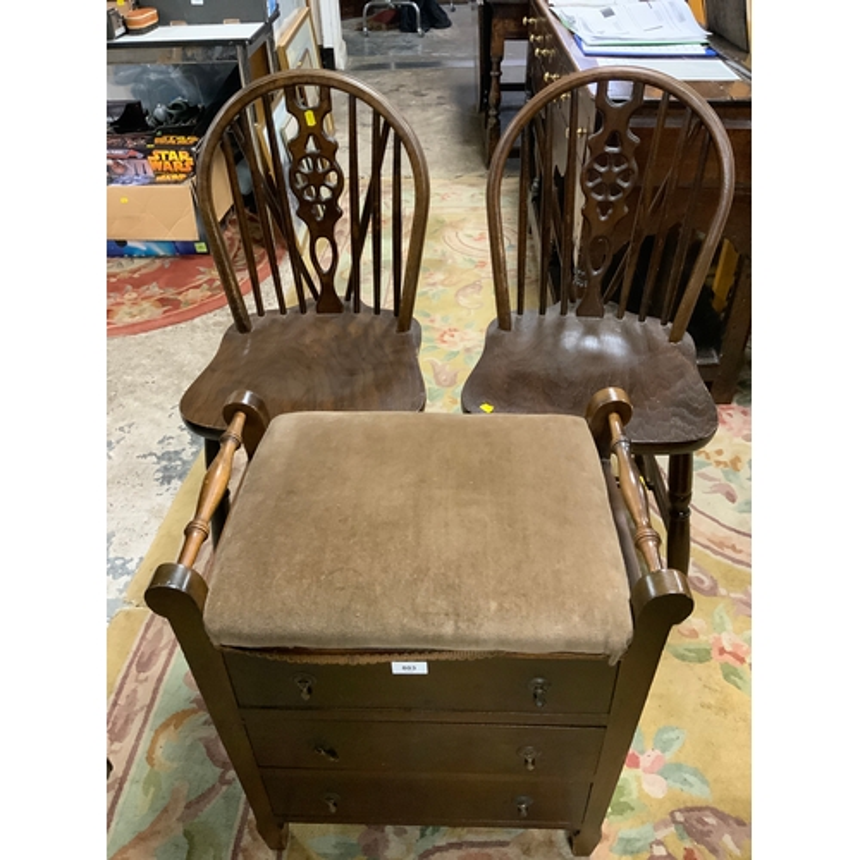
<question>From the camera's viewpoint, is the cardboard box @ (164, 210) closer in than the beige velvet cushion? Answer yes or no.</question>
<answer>No</answer>
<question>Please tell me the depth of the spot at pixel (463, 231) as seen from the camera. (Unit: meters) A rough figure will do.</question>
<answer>Around 3.0 m</answer>
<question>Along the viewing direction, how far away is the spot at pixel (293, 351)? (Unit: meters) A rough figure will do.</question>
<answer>Around 1.7 m</answer>
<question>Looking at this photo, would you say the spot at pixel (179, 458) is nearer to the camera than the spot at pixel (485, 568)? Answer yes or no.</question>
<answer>No</answer>
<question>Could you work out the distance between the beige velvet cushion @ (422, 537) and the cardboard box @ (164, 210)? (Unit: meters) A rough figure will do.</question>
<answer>Around 1.8 m</answer>
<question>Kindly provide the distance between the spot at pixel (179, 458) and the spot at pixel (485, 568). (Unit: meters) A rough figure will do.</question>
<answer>Around 1.1 m</answer>
